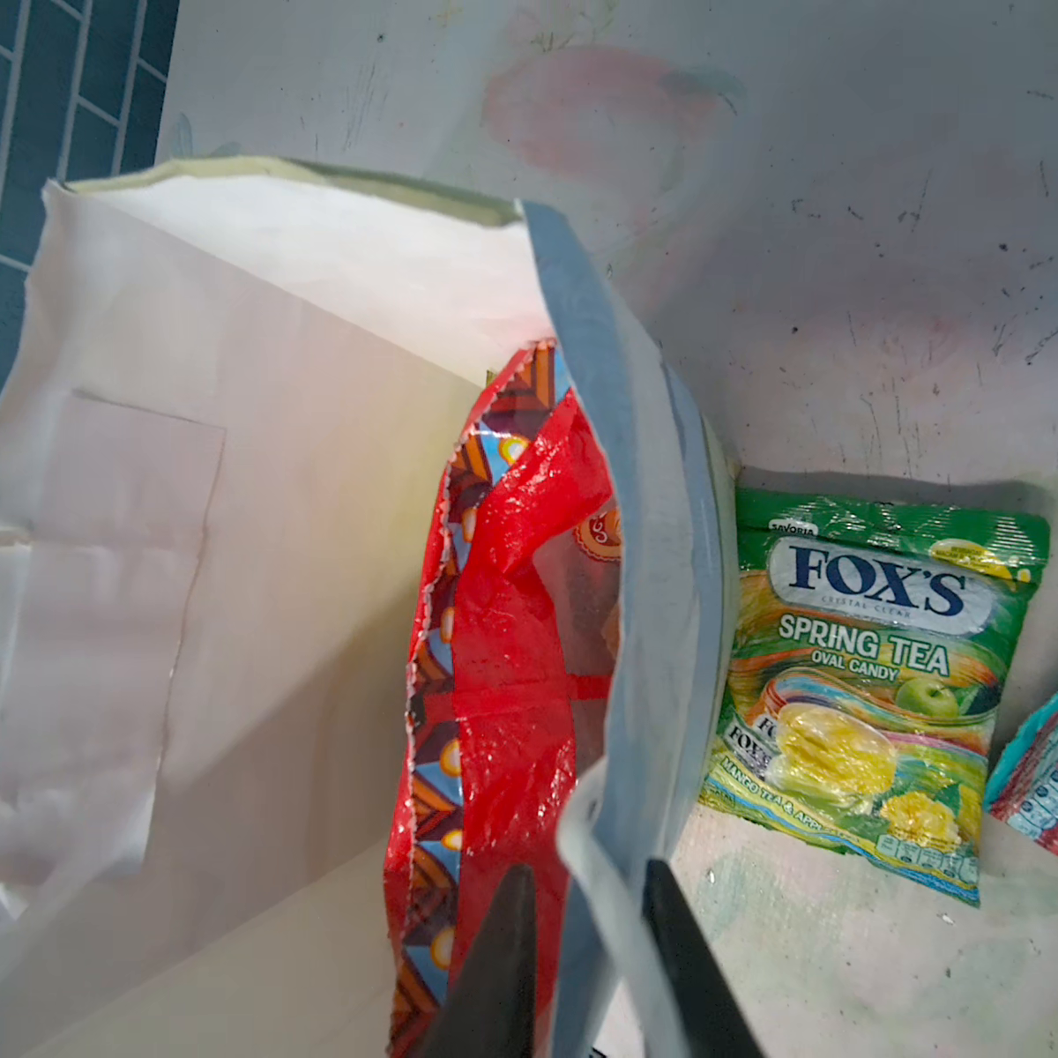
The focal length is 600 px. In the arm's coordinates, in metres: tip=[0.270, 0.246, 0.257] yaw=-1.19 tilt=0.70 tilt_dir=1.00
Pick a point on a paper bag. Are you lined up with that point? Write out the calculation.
Paper bag: at (273, 321)
Going straight down, the gripper lands at: (767, 700)
Gap right in the picture ≈ -0.097 m
Gap up in the picture ≈ 0.114 m
Picture right, in the arm's axes = (cos(yaw), sin(yaw)) = (cos(-1.19), sin(-1.19)) = (0.372, -0.928)
Picture up, in the arm's axes = (-sin(yaw), cos(yaw)) = (0.928, 0.372)
Move = gap right × picture right + gap up × picture up = -0.097 × (0.372, -0.928) + 0.114 × (0.928, 0.372) = (0.070, 0.132) m
New position = tip + move = (0.270, 0.246) + (0.070, 0.132) = (0.340, 0.378) m
Length of the move = √(0.070² + 0.132²) = 0.149 m
Lined up (within 0.02 m)? 0.149 ≥ 0.02, so no
